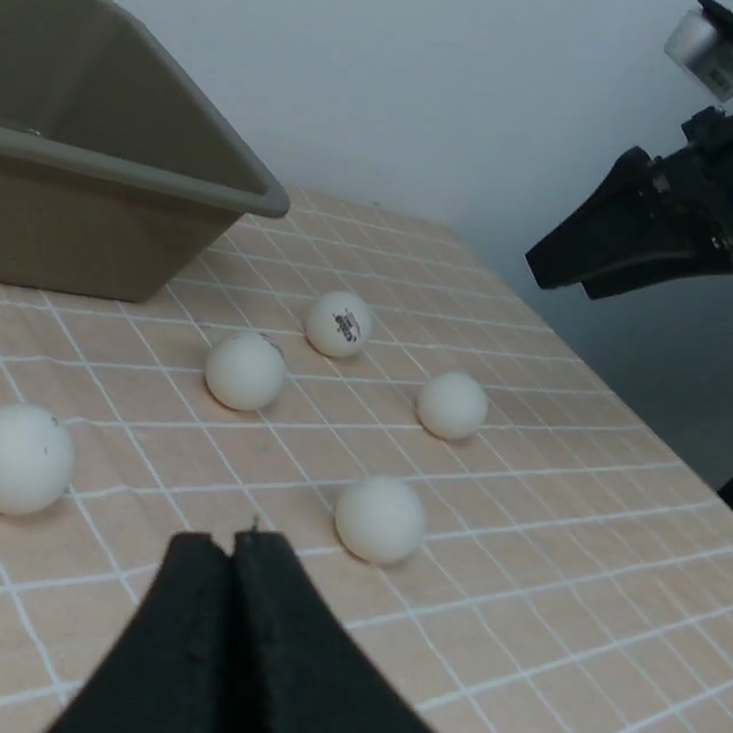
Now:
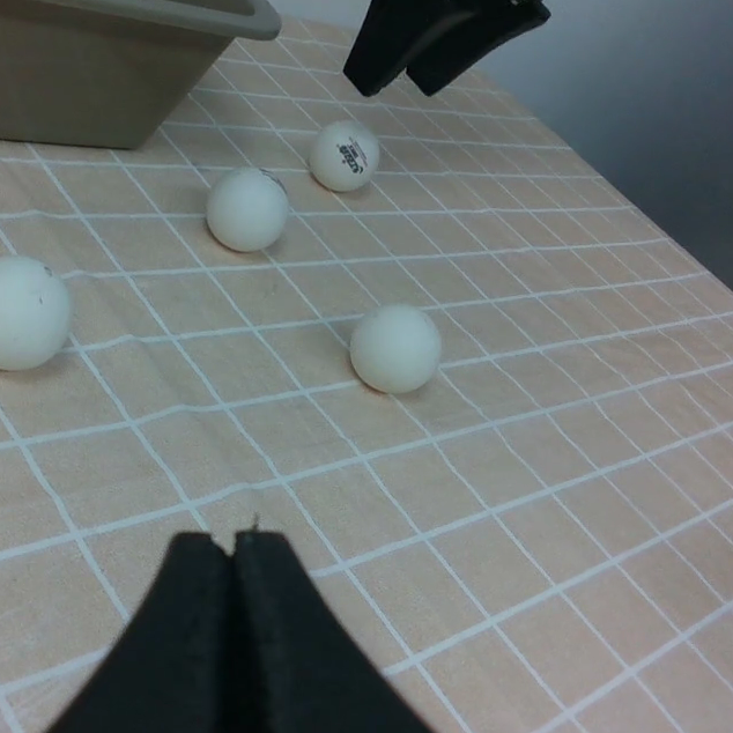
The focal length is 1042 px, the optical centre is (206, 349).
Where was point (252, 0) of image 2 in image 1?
[265, 180]
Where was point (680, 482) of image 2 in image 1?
[651, 674]
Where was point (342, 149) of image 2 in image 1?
[338, 319]
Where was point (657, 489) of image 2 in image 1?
[629, 680]
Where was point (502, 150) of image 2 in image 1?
[488, 327]
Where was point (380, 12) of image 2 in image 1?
moved
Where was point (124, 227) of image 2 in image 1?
[126, 378]
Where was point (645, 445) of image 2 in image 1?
[618, 633]
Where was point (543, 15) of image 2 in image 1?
moved
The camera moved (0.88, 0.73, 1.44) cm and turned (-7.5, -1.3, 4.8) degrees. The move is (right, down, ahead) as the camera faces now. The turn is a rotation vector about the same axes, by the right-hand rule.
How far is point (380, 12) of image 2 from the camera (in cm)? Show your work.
Match in image 1: it moved, so can't triangulate
Depth ≈ 51.9 cm
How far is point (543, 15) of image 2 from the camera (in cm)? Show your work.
Match in image 1: it moved, so can't triangulate
Depth ≈ 53.0 cm
